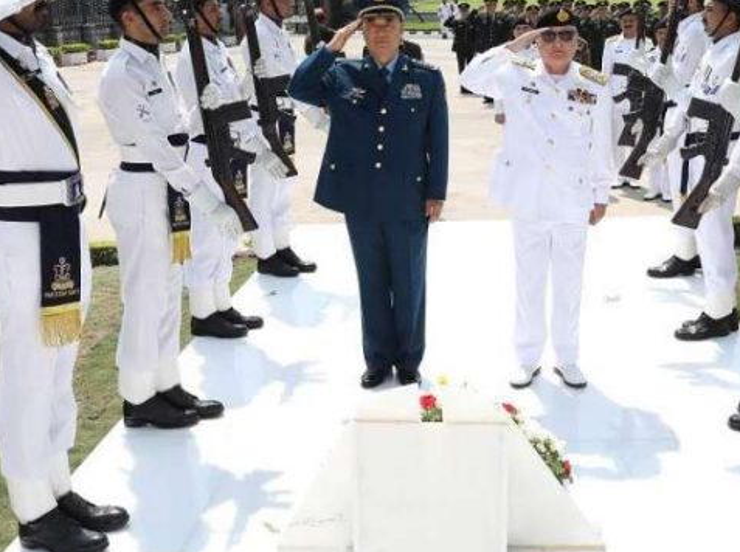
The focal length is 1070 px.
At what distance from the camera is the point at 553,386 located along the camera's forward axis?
5.66 m

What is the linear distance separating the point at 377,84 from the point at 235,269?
131 inches

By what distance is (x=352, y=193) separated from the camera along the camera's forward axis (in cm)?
546

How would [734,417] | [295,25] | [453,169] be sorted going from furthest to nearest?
[295,25] > [453,169] > [734,417]

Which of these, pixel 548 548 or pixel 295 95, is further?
pixel 295 95

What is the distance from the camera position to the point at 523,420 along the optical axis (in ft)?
12.6

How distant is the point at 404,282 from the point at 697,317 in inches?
86.6

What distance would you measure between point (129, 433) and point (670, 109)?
525cm

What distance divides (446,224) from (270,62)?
8.10 ft

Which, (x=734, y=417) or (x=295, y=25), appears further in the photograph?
(x=295, y=25)

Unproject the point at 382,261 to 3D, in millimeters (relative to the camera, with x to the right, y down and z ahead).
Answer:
(66, -77, 5634)

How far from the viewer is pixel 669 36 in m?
7.06

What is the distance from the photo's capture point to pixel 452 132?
15.5 m

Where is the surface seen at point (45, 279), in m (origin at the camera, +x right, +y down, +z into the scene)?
(-1.17, 0.01, 3.95)

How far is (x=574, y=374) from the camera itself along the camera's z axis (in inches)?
221

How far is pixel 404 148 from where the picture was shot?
538 centimetres

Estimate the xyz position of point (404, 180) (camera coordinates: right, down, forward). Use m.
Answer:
(0.17, -0.48, 5.42)

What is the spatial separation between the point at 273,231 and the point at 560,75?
324 cm

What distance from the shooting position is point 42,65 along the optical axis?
3979 mm

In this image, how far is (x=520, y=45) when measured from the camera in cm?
535

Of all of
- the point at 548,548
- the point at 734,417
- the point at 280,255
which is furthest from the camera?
the point at 280,255

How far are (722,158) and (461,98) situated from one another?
14886 mm

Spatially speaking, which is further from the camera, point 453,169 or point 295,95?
point 453,169
